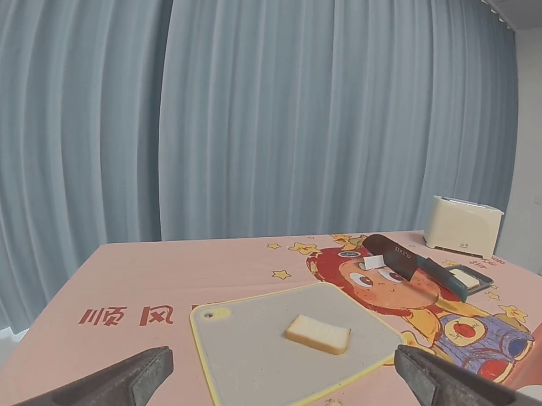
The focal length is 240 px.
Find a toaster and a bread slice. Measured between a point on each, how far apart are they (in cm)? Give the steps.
Toaster: pixel (465, 227), depth ≈ 61.3 cm
Bread slice: pixel (310, 332), depth ≈ 28.9 cm
Gap across the image ≈ 55.9 cm
Depth gap = 61.3 - 28.9 = 32.4 cm
Distance = sqrt(gap across the image^2 + depth gap^2) = sqrt(55.9^2 + 32.4^2) = 64.6 cm
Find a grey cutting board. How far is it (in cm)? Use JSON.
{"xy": [261, 376], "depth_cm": 23.4}
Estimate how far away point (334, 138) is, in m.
1.163
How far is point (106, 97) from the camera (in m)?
0.790
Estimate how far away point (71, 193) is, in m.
0.871
